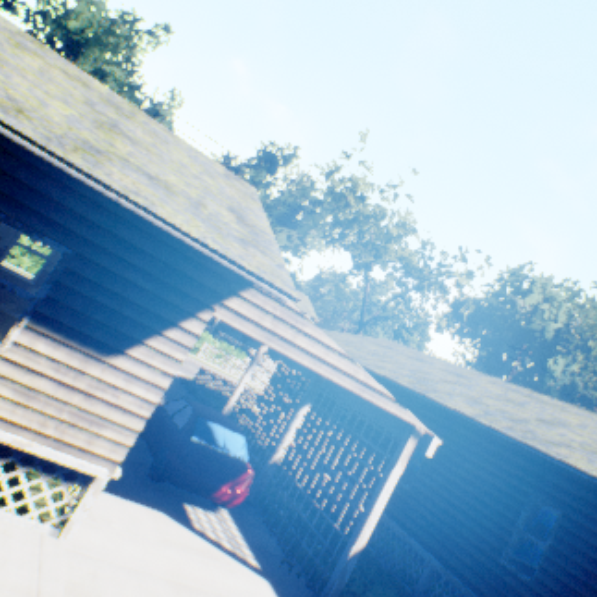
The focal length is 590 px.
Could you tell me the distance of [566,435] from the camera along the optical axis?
45.0 ft

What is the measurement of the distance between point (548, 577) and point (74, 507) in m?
8.95

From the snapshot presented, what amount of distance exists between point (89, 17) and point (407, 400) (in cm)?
7352

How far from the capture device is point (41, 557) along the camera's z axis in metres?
8.62

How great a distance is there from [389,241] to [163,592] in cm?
4412

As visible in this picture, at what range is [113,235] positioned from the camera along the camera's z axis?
29.6ft

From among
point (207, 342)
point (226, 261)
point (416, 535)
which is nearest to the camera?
point (226, 261)

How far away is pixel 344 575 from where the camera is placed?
36.6ft

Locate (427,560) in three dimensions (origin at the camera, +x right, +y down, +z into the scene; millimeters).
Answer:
(3307, 6524, 14780)

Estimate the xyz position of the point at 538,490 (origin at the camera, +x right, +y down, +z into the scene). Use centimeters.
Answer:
(547, 436, 1287)

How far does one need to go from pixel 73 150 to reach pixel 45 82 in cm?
307

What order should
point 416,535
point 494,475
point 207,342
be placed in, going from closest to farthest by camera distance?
point 494,475 → point 416,535 → point 207,342

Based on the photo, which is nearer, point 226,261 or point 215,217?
point 226,261

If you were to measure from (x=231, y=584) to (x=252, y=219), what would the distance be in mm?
6331

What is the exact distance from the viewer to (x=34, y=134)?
297 inches

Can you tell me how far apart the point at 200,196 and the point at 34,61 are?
384 centimetres

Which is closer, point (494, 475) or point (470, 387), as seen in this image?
point (494, 475)

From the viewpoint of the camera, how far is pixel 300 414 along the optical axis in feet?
51.7

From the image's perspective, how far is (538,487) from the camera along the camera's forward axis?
42.4 ft

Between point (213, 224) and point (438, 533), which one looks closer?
point (213, 224)

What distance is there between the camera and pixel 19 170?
8560 millimetres

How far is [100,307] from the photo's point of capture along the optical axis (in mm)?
9087

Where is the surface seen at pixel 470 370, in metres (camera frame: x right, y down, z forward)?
(7.26, 3.02, 24.03)
